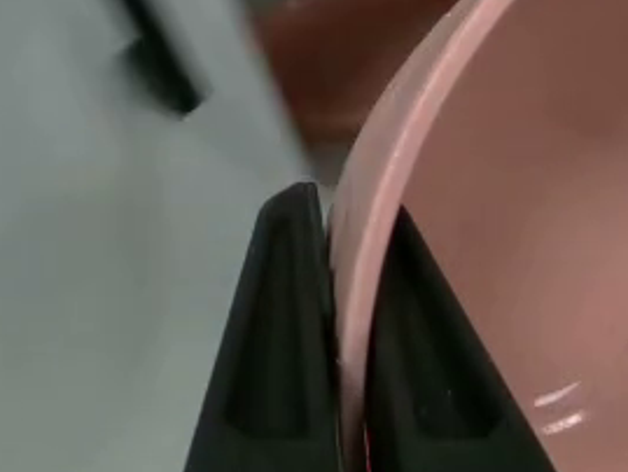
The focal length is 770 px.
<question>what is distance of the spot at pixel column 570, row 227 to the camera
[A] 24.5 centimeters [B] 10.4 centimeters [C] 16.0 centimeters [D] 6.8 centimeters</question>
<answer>C</answer>
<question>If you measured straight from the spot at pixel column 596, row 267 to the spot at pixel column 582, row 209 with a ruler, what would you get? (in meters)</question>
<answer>0.014 meters.</answer>
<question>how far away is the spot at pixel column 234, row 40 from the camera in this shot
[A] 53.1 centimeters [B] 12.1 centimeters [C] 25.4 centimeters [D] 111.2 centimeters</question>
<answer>C</answer>
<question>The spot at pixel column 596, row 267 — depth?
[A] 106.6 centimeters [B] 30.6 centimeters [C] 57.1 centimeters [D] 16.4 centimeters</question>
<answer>D</answer>
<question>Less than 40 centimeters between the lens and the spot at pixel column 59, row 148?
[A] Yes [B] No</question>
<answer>A</answer>
